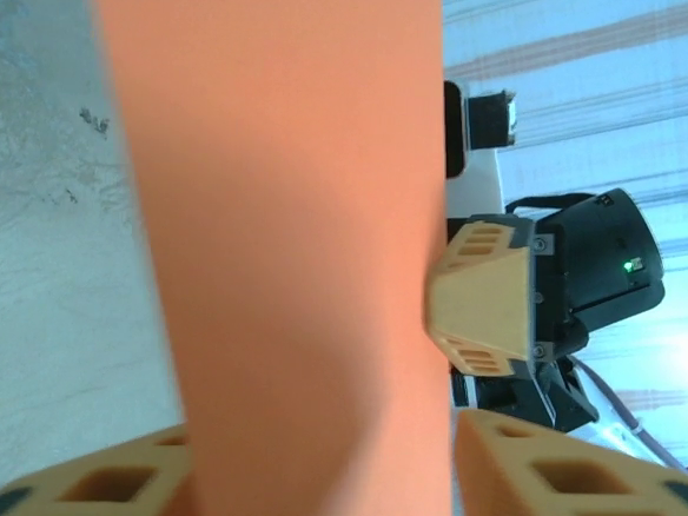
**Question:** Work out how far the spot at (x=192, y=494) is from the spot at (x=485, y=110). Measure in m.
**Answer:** 0.179

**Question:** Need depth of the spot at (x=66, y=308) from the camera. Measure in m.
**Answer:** 0.312

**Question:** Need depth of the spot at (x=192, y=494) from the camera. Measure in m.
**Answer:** 0.068

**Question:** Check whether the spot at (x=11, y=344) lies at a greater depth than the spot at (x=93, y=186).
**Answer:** No

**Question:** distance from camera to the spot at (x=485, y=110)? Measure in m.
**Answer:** 0.193

